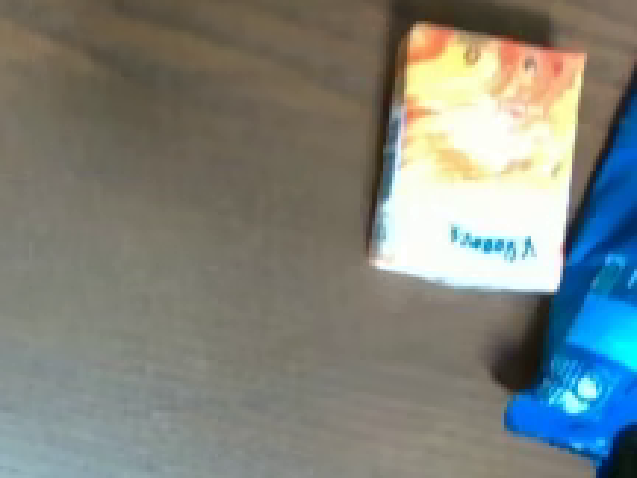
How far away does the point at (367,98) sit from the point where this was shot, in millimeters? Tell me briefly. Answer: The estimated depth of the point at (367,98) from the camera is 327 mm.
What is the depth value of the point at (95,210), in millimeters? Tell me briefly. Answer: Along the camera's viewing axis, the point at (95,210) is 308 mm out.
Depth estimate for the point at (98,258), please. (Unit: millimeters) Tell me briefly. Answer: From the lens, the point at (98,258) is about 308 mm away.
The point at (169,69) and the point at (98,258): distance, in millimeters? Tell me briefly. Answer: The real-world distance between the point at (169,69) and the point at (98,258) is approximately 67 mm.
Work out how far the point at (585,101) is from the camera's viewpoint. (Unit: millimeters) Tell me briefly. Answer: In camera coordinates, the point at (585,101) has a depth of 341 mm.
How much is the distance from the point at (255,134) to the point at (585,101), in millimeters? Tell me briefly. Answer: The 3D distance between the point at (255,134) and the point at (585,101) comes to 112 mm.
